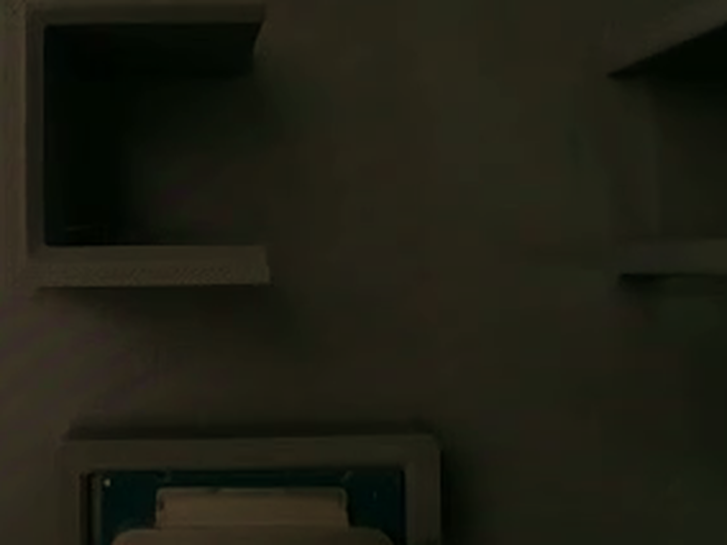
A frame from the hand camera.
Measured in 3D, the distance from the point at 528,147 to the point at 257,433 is 6.5 centimeters.
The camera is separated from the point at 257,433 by 16.5 centimeters.
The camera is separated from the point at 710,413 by 18.0 centimeters.
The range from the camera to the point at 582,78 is 17.5 centimeters.
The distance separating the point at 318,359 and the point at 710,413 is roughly 6.5 centimeters.
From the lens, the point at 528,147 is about 17.3 centimeters away.
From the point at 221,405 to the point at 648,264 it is 7.1 centimeters.
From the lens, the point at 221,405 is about 16.4 centimeters away.
